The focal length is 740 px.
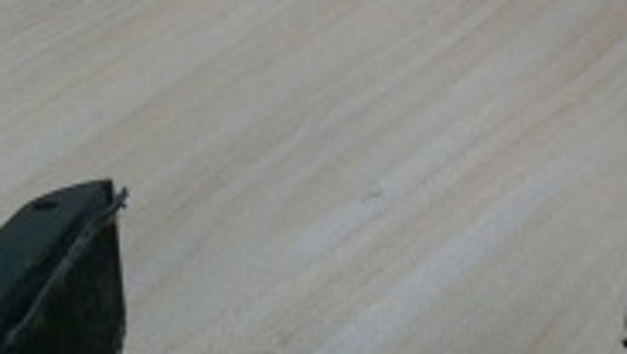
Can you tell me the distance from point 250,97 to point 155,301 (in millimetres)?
50

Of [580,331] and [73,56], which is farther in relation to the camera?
[73,56]

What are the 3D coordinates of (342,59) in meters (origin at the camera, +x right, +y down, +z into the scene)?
(0.007, -0.027, 0.167)

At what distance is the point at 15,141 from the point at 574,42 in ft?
0.41

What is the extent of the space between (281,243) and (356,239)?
14 mm

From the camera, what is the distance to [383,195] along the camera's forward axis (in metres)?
0.15

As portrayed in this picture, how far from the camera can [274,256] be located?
139 mm

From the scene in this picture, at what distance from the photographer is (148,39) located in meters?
0.17

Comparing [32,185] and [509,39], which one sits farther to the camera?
[509,39]

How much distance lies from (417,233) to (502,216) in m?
0.02

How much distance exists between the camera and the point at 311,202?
0.15 meters

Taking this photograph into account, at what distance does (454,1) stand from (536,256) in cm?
7.0

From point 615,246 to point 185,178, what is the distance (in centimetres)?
8.4

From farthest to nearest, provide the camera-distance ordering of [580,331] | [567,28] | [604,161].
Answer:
[567,28] → [604,161] → [580,331]

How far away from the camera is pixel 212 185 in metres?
0.15

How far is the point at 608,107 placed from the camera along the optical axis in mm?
158

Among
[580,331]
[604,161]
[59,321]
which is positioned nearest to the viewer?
[59,321]

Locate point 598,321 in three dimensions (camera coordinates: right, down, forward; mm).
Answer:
(50, 26, 131)

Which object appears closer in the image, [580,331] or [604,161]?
[580,331]

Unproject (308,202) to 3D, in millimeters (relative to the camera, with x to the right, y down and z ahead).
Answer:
(-1, 5, 146)

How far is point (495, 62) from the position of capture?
6.52 inches

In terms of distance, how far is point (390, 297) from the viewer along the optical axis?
134mm

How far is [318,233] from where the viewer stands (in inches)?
5.58
